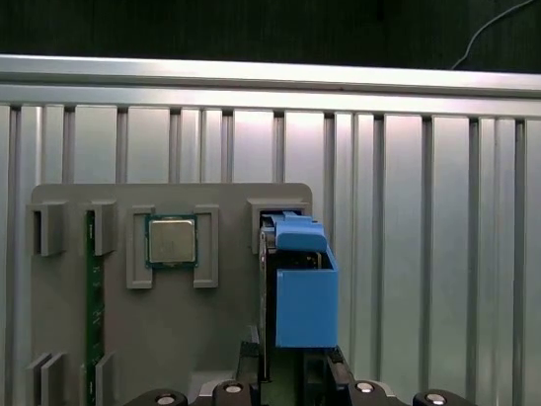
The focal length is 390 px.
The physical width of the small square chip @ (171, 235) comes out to 0.034 meters.
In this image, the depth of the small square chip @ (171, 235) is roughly 0.274 meters.
